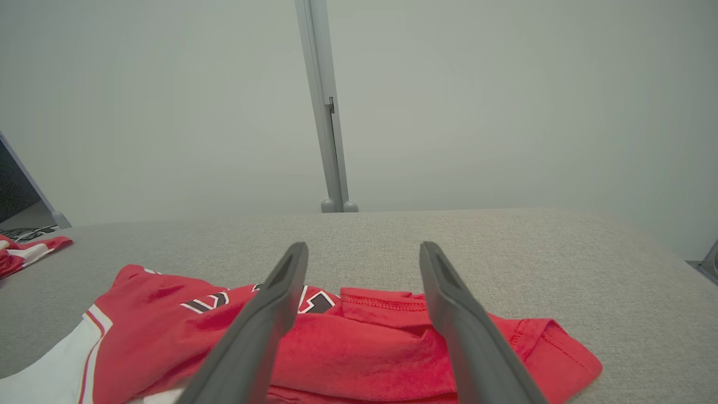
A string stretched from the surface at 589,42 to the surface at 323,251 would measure 63 centimetres.
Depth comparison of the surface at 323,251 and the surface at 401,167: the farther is the surface at 401,167.
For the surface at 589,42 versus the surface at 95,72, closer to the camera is the surface at 589,42.
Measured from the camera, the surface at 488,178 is 67 centimetres away.
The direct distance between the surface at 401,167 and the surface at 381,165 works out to 5 centimetres.
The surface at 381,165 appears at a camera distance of 69 centimetres.
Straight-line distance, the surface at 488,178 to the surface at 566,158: 17 centimetres.
